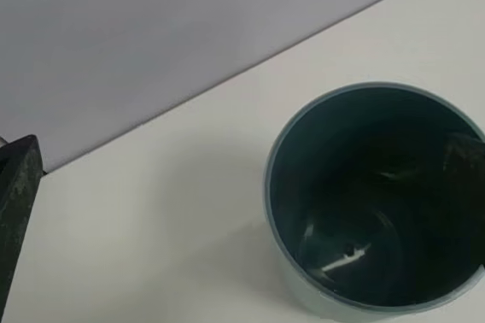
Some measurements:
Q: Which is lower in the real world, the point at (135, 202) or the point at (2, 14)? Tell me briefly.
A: It's the point at (135, 202).
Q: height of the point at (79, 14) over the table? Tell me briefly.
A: It's 108 millimetres up.
